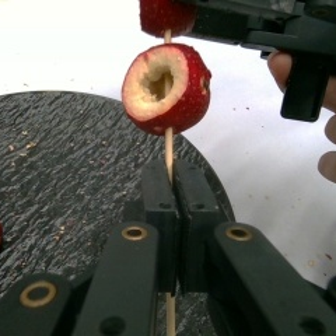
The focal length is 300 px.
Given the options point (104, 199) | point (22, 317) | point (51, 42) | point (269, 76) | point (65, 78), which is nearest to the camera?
point (22, 317)

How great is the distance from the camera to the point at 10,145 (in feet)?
0.64

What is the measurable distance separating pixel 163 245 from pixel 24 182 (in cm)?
13.6

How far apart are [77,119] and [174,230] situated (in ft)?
0.54

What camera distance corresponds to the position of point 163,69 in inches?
3.48

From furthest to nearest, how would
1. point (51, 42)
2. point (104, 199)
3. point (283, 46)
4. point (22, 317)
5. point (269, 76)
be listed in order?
point (269, 76), point (51, 42), point (104, 199), point (283, 46), point (22, 317)

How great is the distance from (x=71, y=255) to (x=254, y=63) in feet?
1.04

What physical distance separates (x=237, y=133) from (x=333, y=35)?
145 millimetres

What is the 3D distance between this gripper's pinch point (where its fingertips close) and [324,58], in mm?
94

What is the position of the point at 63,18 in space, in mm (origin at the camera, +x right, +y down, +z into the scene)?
(-125, -179, 350)

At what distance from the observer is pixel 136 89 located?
9.3cm

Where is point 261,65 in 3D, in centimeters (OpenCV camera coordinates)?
(11.0, -12.4, 37.7)

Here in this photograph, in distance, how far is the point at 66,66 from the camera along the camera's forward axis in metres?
0.29

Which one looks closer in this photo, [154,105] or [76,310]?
[76,310]

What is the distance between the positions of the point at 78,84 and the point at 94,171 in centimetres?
11.3

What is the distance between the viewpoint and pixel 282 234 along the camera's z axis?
216 millimetres

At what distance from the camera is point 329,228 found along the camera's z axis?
0.23 m

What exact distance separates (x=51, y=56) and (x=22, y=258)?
0.22 m

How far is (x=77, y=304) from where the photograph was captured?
6.0 cm

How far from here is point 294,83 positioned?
14.9 cm

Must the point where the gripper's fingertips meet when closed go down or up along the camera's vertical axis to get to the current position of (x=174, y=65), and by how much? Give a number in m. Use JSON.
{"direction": "up", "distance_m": 0.035}

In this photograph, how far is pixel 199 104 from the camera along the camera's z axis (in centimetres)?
8.6

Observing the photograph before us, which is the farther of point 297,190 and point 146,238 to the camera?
point 297,190

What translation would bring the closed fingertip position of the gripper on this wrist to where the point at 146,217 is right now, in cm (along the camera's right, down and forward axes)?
(-0.4, 0.6, -3.5)

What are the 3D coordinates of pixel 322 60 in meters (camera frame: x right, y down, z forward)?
(0.070, -0.049, 0.145)

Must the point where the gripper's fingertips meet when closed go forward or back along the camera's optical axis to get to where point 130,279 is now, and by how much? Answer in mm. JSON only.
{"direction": "back", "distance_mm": 56}
